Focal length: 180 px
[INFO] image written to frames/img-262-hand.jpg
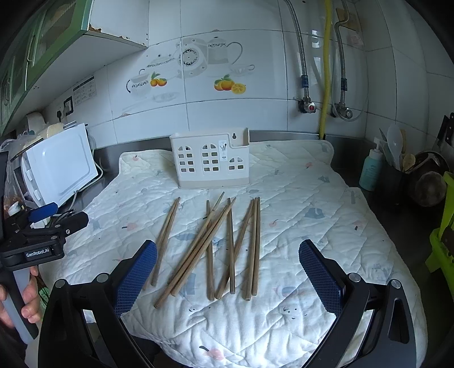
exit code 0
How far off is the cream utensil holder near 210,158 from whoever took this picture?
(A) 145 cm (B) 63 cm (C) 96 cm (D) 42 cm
D
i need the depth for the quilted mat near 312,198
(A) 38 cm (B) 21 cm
A
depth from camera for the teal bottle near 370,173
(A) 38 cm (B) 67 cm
A
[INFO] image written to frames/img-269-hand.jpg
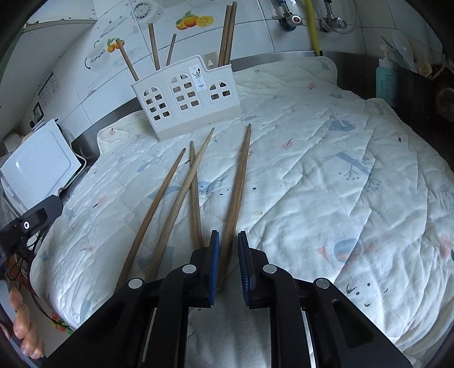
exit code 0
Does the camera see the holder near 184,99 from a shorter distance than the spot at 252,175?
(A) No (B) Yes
A
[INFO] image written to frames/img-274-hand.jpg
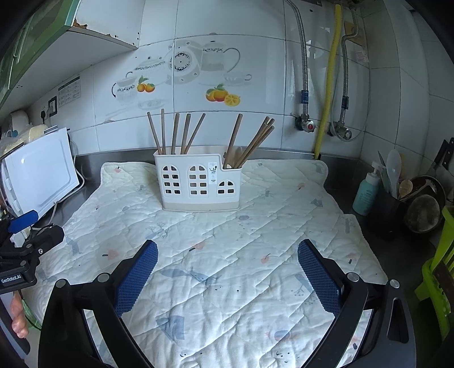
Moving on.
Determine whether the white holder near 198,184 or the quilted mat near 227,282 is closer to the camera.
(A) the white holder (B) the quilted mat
B
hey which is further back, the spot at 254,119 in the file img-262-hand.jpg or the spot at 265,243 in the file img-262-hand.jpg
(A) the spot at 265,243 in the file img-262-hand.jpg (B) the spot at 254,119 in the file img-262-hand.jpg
B
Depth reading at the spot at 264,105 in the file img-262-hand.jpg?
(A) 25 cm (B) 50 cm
B
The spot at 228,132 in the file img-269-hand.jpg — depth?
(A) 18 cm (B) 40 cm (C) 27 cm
C
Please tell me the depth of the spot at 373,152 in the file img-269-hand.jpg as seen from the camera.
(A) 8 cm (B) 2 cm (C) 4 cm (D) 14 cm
D
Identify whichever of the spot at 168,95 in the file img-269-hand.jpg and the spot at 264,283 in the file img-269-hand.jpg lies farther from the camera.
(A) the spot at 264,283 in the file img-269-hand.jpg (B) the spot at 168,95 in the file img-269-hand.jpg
B
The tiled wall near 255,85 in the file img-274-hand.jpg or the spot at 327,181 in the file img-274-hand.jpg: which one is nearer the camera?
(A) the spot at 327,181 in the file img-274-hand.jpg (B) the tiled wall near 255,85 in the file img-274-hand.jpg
B
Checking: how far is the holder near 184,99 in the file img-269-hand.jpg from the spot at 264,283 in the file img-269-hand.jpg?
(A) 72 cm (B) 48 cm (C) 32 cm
C
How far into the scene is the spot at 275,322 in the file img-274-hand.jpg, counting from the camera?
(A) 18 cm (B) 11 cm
A
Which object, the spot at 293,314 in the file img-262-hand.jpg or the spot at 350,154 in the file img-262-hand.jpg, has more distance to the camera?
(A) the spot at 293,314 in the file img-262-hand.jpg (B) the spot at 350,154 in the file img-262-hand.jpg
B
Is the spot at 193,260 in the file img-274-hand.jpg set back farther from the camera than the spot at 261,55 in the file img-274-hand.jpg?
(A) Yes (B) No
B
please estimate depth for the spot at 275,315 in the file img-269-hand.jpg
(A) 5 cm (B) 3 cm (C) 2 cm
A
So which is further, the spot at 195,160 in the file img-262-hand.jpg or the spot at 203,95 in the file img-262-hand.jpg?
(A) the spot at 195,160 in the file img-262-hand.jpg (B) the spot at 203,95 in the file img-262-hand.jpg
B
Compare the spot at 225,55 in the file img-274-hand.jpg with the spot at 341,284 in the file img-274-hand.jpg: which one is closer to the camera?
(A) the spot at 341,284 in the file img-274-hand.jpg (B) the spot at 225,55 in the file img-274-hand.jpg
A
